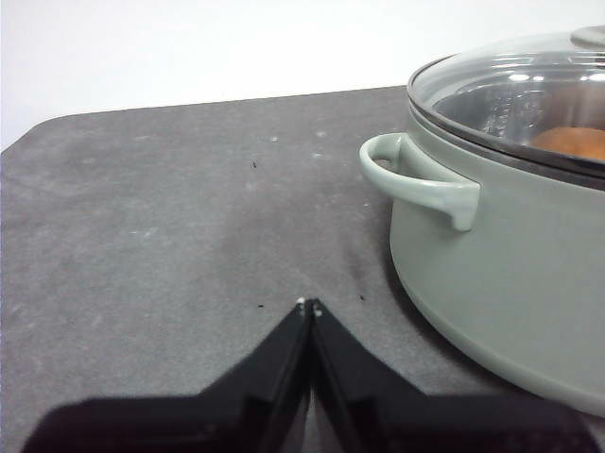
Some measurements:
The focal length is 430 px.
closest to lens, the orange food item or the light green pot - the light green pot
